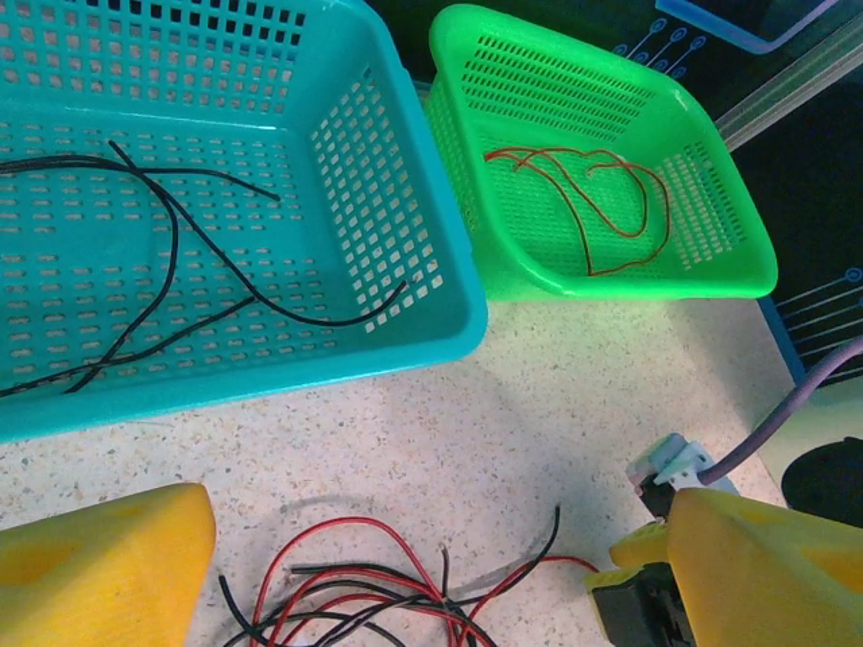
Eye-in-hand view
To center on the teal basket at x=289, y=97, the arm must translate left.
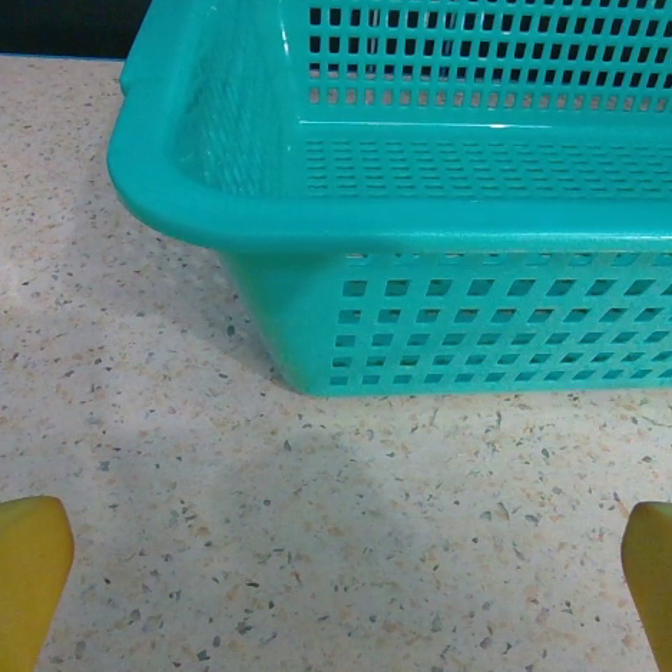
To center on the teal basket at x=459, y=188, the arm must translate right.
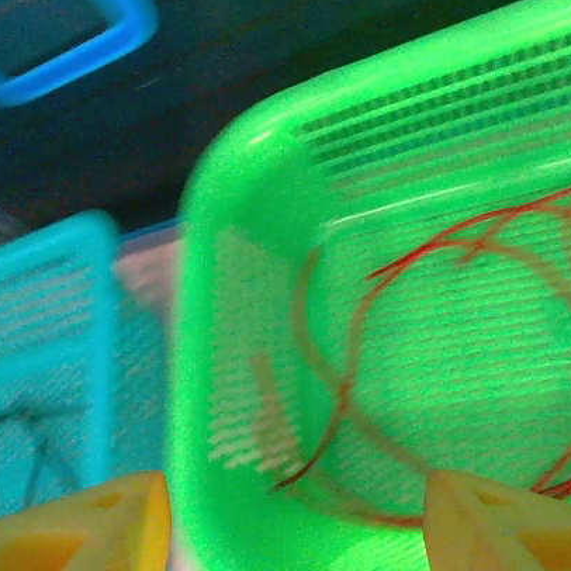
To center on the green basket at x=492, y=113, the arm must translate right.
